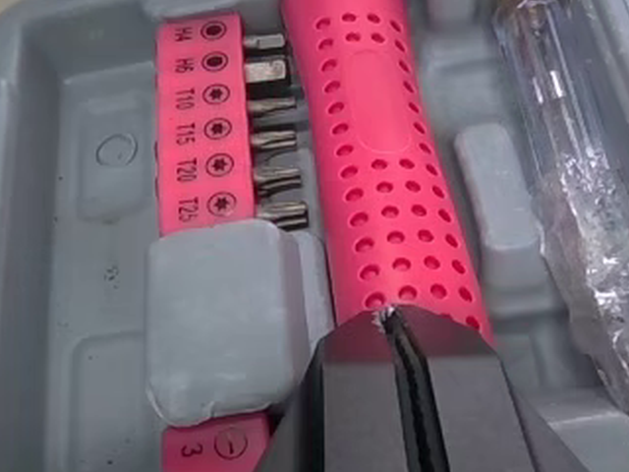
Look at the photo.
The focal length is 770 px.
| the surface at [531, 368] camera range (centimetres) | 12.1 |
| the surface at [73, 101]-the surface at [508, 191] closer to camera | surface at [508, 191] |
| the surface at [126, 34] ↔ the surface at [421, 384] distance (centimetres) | 10.7 |
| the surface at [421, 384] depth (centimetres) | 8.0 |
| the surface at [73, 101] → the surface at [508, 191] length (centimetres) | 9.0 |
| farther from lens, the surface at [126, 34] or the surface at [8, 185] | surface at [126, 34] |
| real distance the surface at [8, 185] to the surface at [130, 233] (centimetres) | 2.3 |
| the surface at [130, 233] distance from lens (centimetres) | 14.3 |
